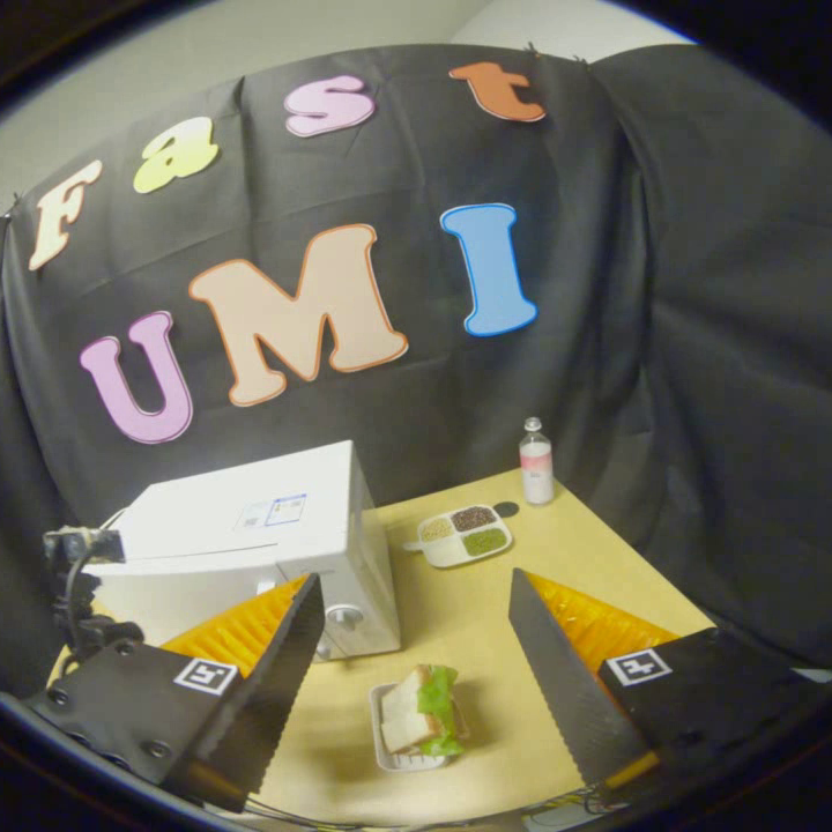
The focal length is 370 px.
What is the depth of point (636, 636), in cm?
7.8
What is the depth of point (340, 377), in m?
0.66
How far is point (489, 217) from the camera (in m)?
0.59
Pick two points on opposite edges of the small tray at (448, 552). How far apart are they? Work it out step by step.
Actual size ≈ 17.3 cm
Edges: (410, 550), (505, 523)
Size in the image = sqrt((505 - 410)^2 + (550 - 523)^2) = 99 px
